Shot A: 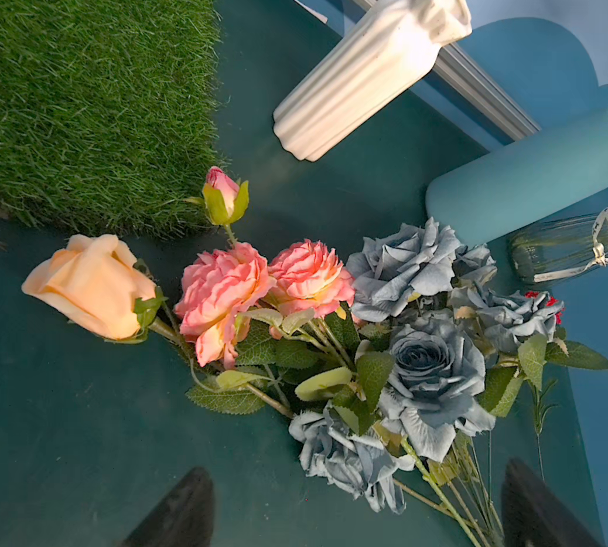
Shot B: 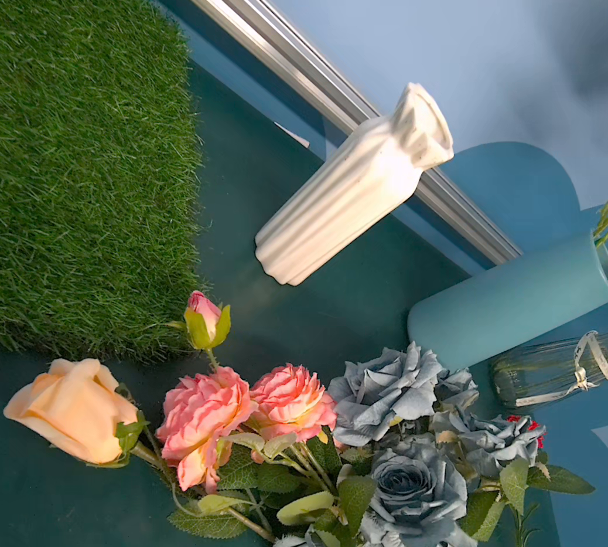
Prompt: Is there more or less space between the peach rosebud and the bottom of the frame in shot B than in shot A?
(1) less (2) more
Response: 1

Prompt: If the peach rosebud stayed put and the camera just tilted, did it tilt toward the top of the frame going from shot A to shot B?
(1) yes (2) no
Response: 1

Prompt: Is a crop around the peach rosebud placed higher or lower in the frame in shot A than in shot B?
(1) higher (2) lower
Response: 1

